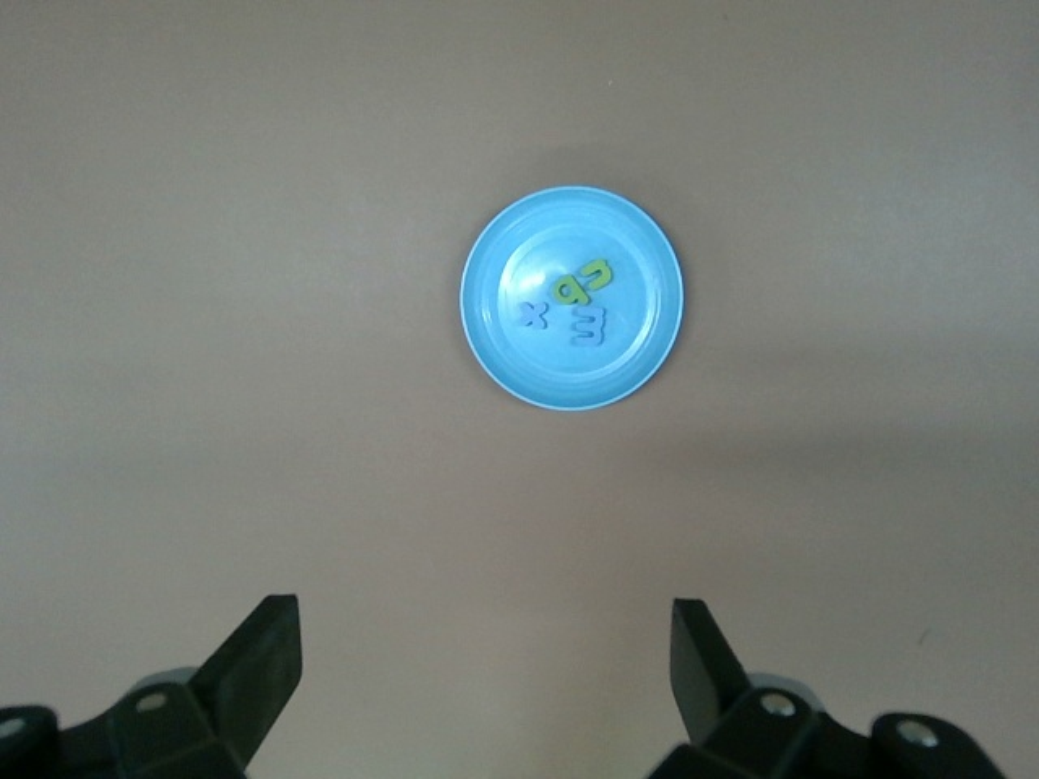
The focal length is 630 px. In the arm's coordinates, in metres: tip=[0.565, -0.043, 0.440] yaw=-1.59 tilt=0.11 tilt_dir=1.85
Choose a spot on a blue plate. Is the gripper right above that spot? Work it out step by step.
Blue plate: pixel (572, 279)
Going straight down, the gripper lands at: (560, 409)
Offset right in the picture ≈ 0.012 m
Offset up in the picture ≈ 0.117 m
Picture right, in the arm's axes = (cos(yaw), sin(yaw)) = (cos(-1.59), sin(-1.59)) = (-0.019, -1.000)
Picture up, in the arm's axes = (-sin(yaw), cos(yaw)) = (1.000, -0.019)
Move = offset right × picture right + offset up × picture up = 0.012 × (-0.019, -1.000) + 0.117 × (1.000, -0.019) = (0.117, -0.014) m
Goal = tip + move = (0.565, -0.043) + (0.117, -0.014) = (0.682, -0.057) m
Length of the move = √(0.117² + (-0.014)²) = 0.118 m
Lined up (within 0.02 m)? 0.118 ≥ 0.02, so no
